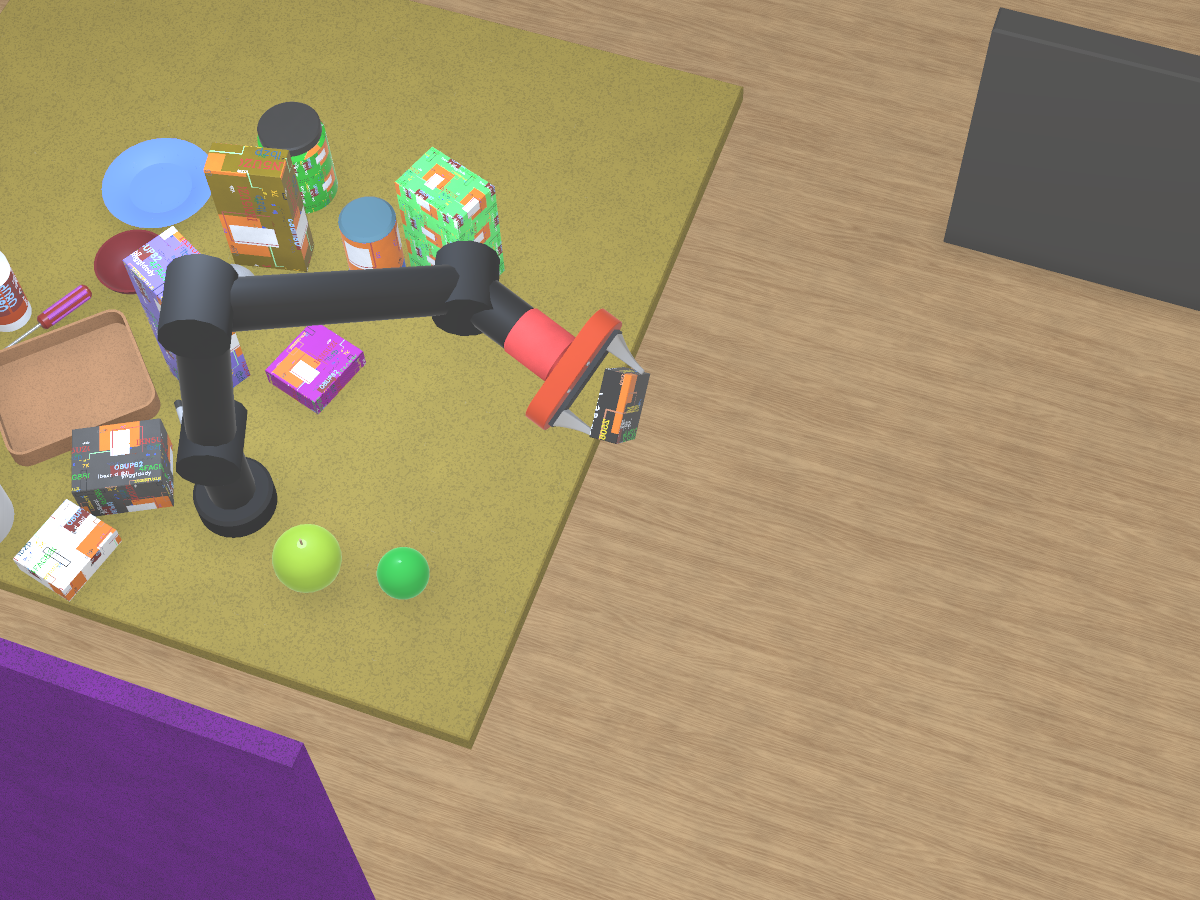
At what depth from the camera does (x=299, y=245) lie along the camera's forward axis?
7.084 ft

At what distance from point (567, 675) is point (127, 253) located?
96.9 cm

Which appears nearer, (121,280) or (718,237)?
(121,280)

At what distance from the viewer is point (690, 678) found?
2784 mm

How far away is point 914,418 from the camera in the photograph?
9.848ft

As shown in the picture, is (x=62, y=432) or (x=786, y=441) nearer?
(x=62, y=432)

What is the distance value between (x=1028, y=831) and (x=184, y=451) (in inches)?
55.43

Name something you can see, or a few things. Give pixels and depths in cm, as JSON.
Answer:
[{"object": "tray", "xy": [72, 385], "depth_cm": 213.1}, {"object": "screwdriver", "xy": [60, 309], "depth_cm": 216.6}]

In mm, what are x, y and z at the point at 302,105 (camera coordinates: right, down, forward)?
(-353, -409, 2175)

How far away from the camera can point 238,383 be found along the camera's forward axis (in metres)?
2.13

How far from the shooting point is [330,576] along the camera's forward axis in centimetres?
196.0

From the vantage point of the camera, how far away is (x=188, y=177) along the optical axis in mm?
2278

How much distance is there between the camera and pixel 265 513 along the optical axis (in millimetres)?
2018

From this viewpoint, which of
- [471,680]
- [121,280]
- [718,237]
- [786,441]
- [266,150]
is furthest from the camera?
[718,237]

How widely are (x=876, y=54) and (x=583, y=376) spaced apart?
174.5 cm

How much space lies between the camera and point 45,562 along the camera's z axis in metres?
1.99

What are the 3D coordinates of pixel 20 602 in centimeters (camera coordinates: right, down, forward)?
(-90.9, 23.9, 287.7)

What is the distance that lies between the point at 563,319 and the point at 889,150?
4.283 feet
